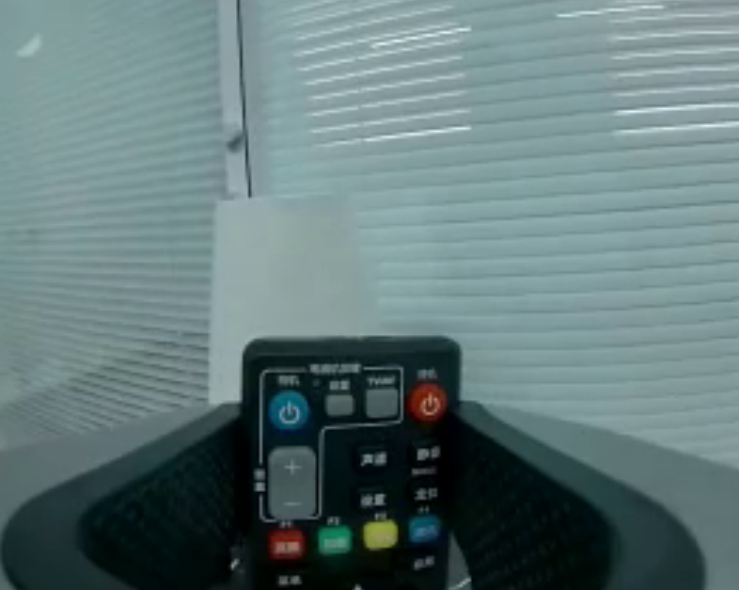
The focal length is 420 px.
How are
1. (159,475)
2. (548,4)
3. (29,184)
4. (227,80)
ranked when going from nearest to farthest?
1. (159,475)
2. (548,4)
3. (227,80)
4. (29,184)

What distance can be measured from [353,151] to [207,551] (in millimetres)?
465

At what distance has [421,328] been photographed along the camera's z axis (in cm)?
52.1

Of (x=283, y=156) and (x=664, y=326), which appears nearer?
(x=664, y=326)

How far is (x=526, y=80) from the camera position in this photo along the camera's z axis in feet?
1.35

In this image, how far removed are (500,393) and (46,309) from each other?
2.822 feet

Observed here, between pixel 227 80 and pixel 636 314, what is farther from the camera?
pixel 227 80

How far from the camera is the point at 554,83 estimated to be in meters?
0.40

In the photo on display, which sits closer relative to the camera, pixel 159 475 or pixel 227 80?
pixel 159 475

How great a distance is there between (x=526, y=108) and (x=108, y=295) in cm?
72.0

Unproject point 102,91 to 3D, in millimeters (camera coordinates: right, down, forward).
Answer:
(-461, -331, 595)

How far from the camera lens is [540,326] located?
0.47 m

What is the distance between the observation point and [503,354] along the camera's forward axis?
49.6cm

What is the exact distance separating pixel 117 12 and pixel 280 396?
0.79 meters

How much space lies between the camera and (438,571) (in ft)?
0.34

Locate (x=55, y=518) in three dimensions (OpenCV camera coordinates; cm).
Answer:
(-4.1, 3.2, 4.8)

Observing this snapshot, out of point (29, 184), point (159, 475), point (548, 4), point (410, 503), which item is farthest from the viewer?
point (29, 184)

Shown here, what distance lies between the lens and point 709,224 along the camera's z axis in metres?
0.39

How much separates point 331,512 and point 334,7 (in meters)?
0.54

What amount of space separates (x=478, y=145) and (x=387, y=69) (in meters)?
0.14

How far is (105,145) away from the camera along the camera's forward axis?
24.28 inches

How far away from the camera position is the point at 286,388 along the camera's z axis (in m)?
0.09

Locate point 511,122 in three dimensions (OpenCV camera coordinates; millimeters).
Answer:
(159, -185, 428)
